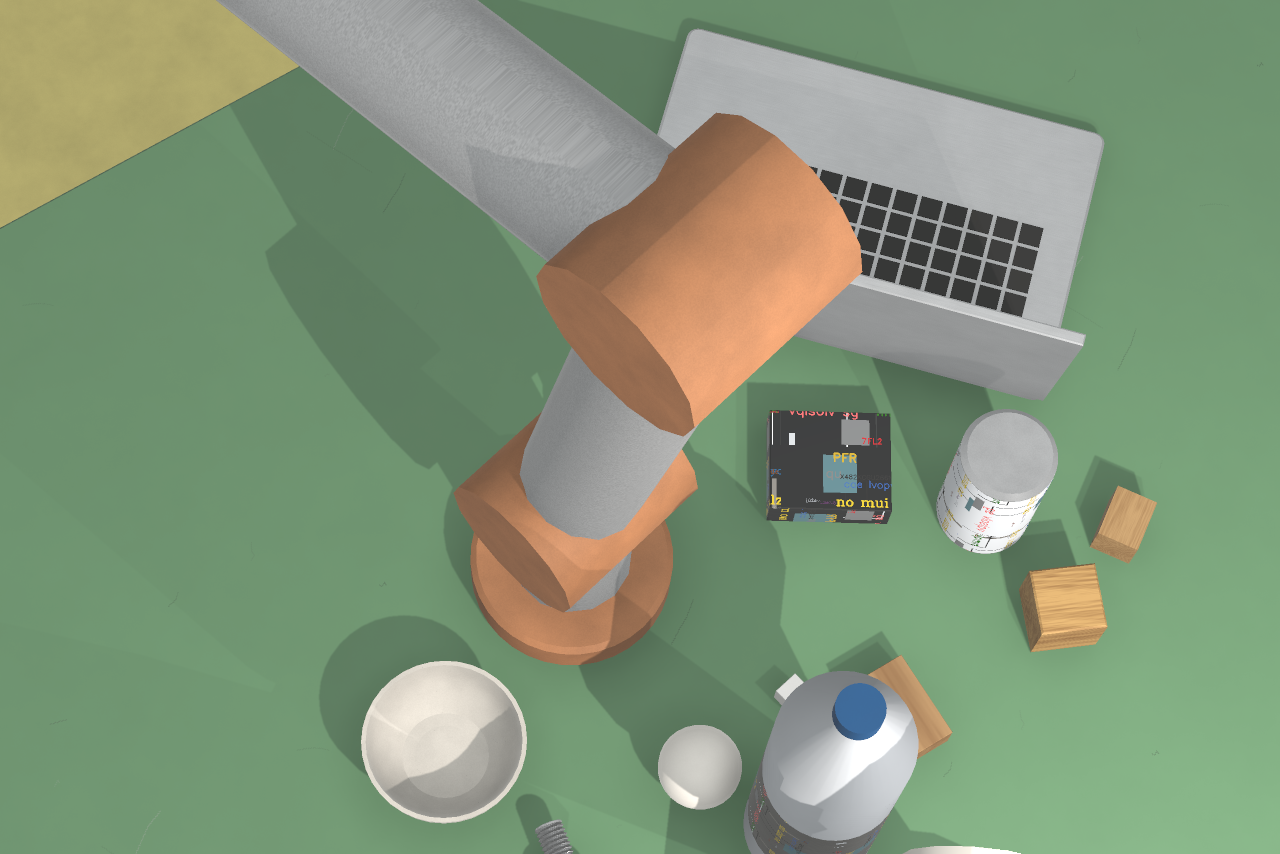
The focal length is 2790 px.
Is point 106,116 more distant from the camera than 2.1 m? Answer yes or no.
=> yes
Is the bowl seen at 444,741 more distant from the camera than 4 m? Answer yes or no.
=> no
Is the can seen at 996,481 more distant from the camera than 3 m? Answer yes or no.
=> no
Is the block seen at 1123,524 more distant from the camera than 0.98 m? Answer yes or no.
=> yes
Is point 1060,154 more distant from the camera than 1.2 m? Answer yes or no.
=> yes
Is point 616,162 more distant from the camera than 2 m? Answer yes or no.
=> no
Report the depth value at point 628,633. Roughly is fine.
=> Close to 1.9 m.
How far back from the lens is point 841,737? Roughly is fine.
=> 1.6 m from the camera.
